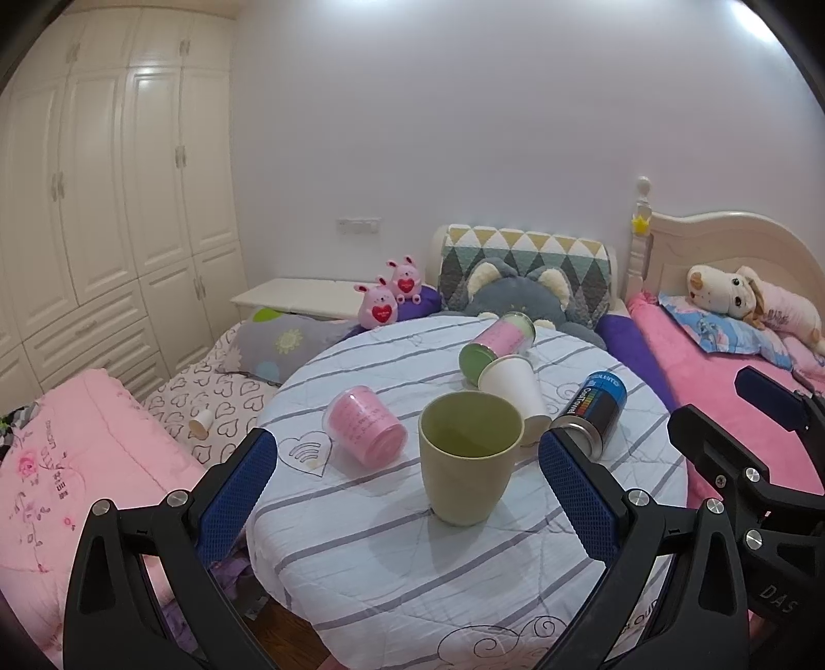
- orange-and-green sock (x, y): No orange-and-green sock visible
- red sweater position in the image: Red sweater not found
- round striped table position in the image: <423, 583>
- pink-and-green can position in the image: <498, 346>
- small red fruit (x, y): No small red fruit in this image
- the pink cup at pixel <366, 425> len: 8.5 centimeters
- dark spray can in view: Yes
